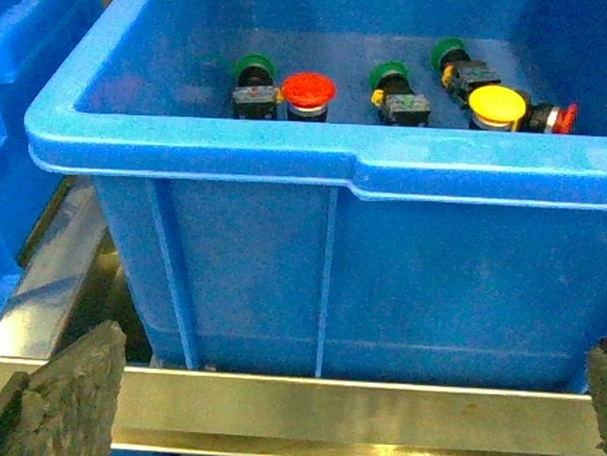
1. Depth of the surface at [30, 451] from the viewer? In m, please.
0.072 metres or so.
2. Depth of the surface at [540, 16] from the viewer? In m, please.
0.577 metres or so.
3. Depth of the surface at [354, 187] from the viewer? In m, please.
0.184 metres or so.
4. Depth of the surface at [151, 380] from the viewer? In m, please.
0.283 metres or so.
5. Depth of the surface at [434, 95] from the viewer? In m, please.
0.534 metres or so.
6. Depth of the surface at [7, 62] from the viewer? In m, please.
0.309 metres or so.
